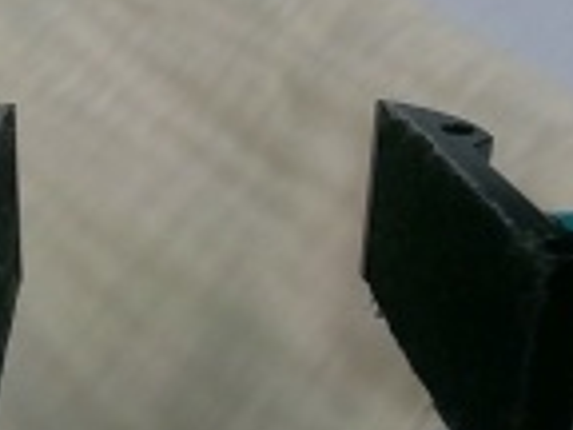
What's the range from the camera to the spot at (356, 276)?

16.1 cm

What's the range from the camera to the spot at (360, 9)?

19.5 cm

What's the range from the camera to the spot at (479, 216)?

7.9 cm

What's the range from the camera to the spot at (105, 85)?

17.9 cm

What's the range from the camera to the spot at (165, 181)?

16.8 cm

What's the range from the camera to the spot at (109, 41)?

18.5 cm

